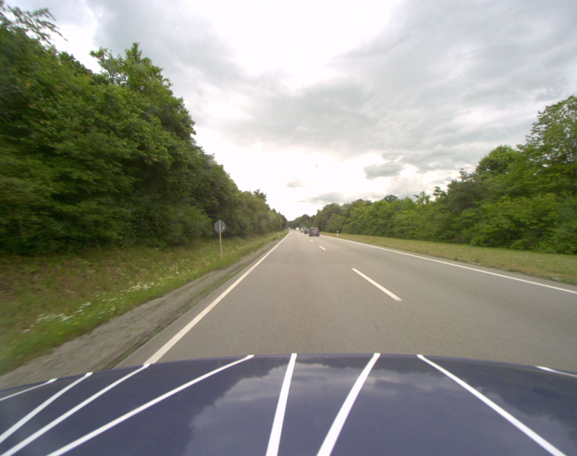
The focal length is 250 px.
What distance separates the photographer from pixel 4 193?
5.56 meters

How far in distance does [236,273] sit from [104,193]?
5.19m

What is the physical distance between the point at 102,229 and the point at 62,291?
2653 mm

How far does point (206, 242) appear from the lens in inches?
771

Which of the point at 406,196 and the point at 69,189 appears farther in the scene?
the point at 406,196

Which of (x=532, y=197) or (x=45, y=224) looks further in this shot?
(x=532, y=197)

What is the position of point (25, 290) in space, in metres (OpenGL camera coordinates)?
(-6.11, -1.46, -5.85)

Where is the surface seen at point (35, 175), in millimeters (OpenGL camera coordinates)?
(-6676, 1373, -6673)

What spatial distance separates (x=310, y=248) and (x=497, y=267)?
12258 millimetres

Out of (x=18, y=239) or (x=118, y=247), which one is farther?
(x=118, y=247)

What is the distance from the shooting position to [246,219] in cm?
3002

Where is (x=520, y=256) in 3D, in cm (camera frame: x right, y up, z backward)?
(1434, -178, -1473)

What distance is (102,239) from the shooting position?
27.9 feet

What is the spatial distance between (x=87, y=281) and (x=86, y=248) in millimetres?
1893

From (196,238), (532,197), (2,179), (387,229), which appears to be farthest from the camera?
(387,229)

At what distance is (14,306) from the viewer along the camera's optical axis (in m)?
5.55

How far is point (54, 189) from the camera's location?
6.98 metres

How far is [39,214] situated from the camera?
7.06 meters

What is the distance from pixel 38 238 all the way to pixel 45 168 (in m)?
1.97

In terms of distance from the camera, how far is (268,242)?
30.0 m

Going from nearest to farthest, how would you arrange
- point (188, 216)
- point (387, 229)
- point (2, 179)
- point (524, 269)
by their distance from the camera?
point (2, 179), point (524, 269), point (188, 216), point (387, 229)

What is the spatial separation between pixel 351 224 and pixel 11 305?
70.5 meters

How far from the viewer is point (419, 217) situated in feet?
117
